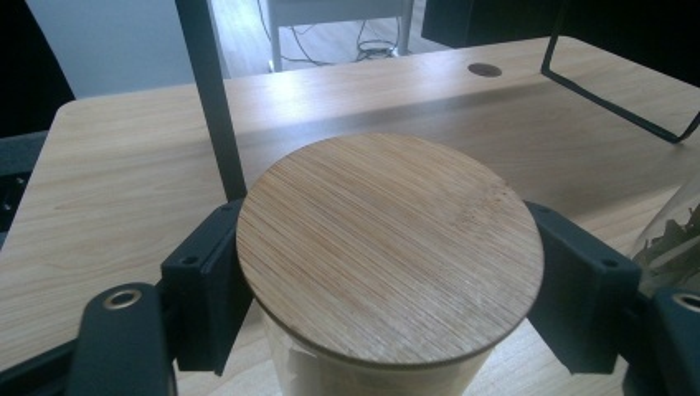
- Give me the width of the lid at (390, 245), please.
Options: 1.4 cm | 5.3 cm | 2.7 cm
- 5.3 cm
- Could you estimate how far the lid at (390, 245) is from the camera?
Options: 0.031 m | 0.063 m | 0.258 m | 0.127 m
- 0.063 m
